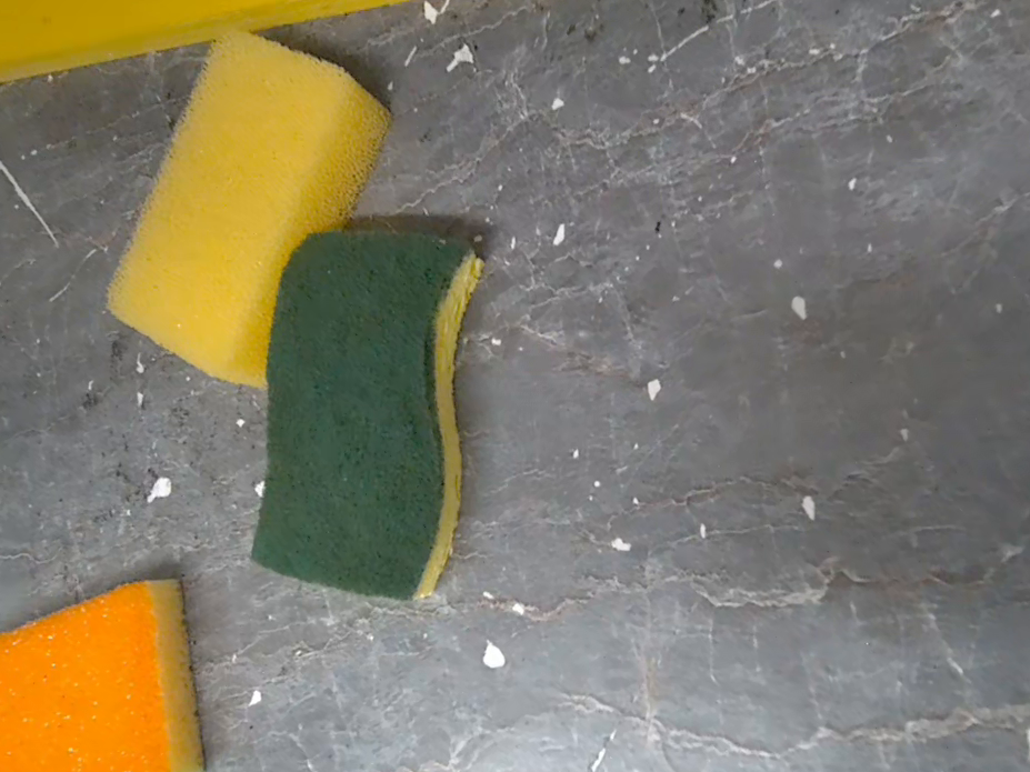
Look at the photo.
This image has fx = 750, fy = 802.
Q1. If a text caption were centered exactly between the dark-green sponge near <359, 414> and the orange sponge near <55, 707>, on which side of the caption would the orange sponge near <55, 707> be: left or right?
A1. left

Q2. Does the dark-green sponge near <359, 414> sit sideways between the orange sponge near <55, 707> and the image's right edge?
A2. yes

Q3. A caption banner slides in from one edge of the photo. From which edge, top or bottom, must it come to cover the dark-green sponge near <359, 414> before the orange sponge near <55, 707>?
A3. top

